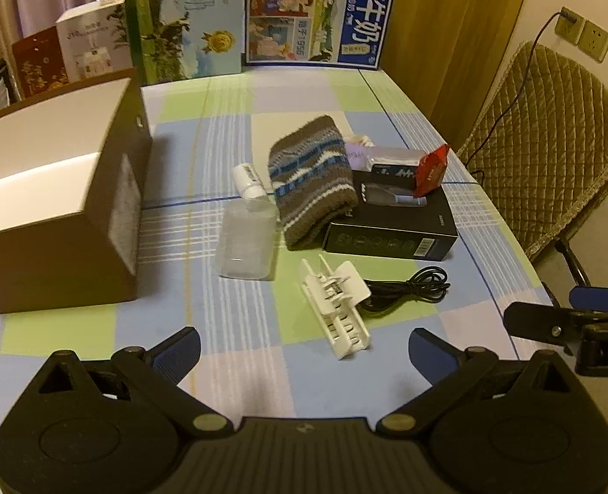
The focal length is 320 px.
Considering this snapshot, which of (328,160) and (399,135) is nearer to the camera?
(328,160)

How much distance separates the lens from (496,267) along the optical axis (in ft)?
1.052

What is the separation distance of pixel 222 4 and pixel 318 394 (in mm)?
575

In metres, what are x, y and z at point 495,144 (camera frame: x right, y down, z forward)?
(0.547, -0.295, 0.767)

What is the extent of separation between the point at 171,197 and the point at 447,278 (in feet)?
0.998

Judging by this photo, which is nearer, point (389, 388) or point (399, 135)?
point (389, 388)

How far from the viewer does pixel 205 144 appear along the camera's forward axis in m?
0.400

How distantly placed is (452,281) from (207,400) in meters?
0.257

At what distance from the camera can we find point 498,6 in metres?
0.567

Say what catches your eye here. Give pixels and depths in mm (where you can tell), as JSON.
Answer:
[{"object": "quilted tan chair cover", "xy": [550, 150], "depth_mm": 591}, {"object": "flat black product carton", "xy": [393, 230], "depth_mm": 284}, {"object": "pastel checked cloth", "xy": [235, 349], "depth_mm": 246}, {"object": "small silvery packet", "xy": [393, 157], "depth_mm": 332}, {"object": "clear plastic bottle", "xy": [248, 244]}, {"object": "small white tube", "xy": [249, 181], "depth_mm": 329}]

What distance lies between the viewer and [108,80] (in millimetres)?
299

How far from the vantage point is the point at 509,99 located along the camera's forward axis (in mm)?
679

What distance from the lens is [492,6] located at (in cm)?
56.8

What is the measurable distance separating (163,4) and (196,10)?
59mm

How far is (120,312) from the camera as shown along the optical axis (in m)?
0.251

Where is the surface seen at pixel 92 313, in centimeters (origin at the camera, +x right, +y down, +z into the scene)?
(-19.6, 6.1, 24.5)

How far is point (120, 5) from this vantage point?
35.0 cm

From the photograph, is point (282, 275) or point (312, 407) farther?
point (282, 275)
